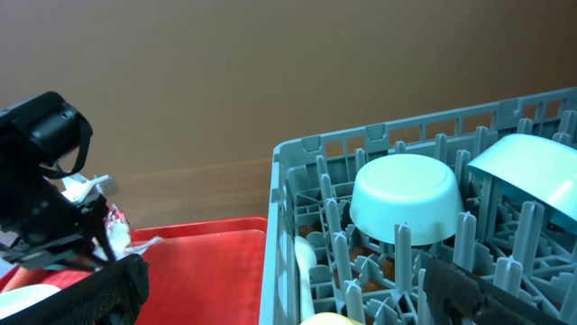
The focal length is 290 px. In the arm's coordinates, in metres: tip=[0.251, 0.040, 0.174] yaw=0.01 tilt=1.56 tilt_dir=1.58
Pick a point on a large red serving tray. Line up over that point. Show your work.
Large red serving tray: pixel (207, 260)
Spot straight below the gripper: below the picture
Gap right in the picture: about -0.143 m
Gap up in the picture: about 0.220 m
Picture right, in the arm's axes = (cos(yaw), sin(yaw)) = (cos(0.01), sin(0.01)) = (1.000, 0.010)
Picture up, in the arm's axes = (-sin(yaw), cos(yaw)) = (-0.010, 1.000)
Move = gap right * picture right + gap up * picture up = -0.143 * (1.000, 0.010) + 0.220 * (-0.010, 1.000) = (-0.145, 0.219) m
Goal = tip + move = (0.251, 0.040) + (-0.145, 0.219) = (0.106, 0.259) m
Length of the move = sqrt((-0.145)^2 + 0.219^2) = 0.263 m
Lined up to begin with (within 0.02 m)? 0.263 >= 0.02, so no
